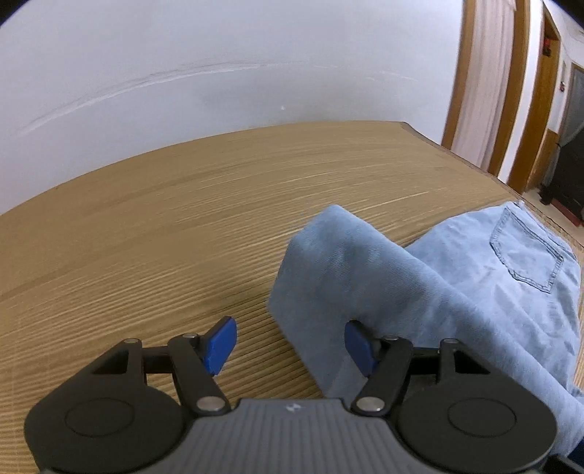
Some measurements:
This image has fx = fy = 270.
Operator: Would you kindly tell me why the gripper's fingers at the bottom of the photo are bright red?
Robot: The gripper's fingers are actually black, not bright red.
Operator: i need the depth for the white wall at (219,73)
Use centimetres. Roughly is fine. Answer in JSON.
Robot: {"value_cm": 50}
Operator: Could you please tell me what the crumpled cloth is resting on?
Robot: The crumpled cloth is resting on a brown wooden tabletop.
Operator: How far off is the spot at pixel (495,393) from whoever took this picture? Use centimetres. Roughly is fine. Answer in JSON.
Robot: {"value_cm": 5}
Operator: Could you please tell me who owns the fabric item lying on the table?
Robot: Sorry, I can't tell.
